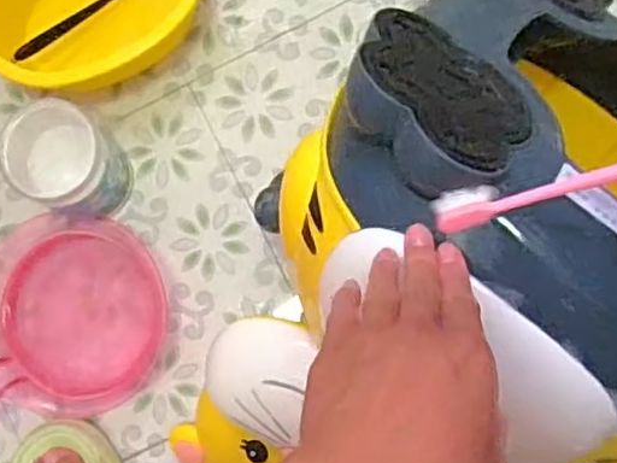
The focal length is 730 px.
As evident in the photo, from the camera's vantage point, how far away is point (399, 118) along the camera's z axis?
1.178ft

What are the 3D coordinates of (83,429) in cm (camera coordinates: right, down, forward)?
(-20.9, 18.4, 64.5)

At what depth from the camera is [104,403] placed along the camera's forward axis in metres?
0.662

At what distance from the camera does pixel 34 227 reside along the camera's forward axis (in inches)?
26.52

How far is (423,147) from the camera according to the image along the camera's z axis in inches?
14.03

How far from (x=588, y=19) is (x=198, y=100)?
0.345 meters

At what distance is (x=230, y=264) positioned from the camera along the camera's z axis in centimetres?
68.5

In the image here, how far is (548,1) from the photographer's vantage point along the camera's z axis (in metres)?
0.535

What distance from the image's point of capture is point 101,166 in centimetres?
59.8

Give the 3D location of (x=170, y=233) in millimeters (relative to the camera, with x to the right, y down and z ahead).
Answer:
(-134, 3, 689)

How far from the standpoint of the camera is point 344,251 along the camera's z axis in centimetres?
40.4

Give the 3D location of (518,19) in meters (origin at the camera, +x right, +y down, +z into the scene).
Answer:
(0.136, -0.138, 0.506)

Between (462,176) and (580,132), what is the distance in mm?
341

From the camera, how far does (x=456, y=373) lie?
281 millimetres

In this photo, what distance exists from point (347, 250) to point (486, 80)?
11.6cm

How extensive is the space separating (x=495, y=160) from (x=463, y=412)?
143 mm
